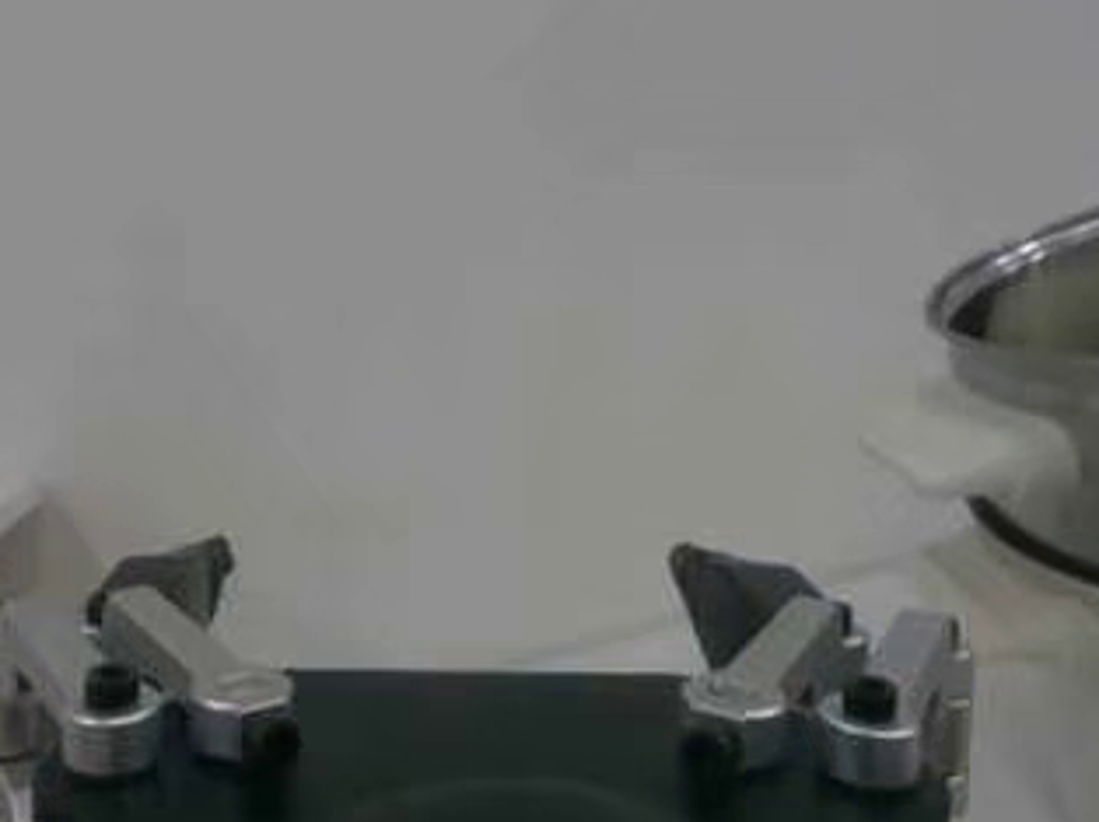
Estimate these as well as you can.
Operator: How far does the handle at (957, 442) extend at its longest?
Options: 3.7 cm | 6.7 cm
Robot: 6.7 cm
